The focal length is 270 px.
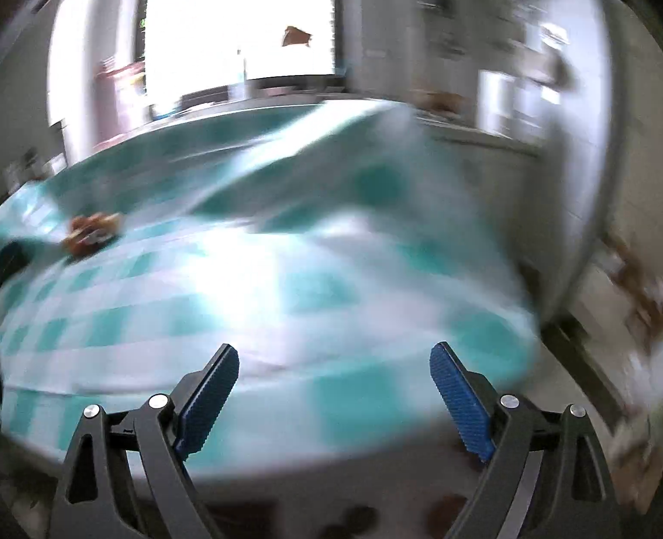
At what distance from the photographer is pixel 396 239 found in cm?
26.9

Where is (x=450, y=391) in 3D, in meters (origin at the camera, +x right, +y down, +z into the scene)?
(0.046, 0.046, 0.086)

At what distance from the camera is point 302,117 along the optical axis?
0.500 meters

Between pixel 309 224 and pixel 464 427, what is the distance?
0.266 metres

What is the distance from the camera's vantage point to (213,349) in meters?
0.183

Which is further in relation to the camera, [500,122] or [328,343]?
[500,122]

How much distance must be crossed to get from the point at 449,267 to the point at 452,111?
2.965 ft

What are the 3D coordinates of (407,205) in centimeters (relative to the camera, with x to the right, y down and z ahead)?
(8.1, -6.8, 26.9)

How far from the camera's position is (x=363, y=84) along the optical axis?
979 mm

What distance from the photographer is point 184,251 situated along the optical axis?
30.6cm

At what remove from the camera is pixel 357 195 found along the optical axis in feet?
0.973

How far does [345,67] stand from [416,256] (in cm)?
121.6

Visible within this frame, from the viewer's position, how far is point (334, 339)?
0.629ft

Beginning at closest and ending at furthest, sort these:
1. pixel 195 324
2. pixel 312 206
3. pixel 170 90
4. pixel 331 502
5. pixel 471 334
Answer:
pixel 331 502, pixel 471 334, pixel 195 324, pixel 312 206, pixel 170 90

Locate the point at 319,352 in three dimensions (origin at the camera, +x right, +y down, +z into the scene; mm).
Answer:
(-9, 59, 182)

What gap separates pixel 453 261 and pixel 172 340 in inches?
10.47

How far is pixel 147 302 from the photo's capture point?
0.225m

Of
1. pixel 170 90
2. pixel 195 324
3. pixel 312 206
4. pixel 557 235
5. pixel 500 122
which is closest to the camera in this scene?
pixel 195 324

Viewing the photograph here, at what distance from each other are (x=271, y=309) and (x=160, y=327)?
0.355 feet

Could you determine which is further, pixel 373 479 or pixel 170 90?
pixel 170 90

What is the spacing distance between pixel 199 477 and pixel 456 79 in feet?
4.714

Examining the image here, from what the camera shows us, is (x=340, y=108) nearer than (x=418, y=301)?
No

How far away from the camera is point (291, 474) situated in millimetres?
111
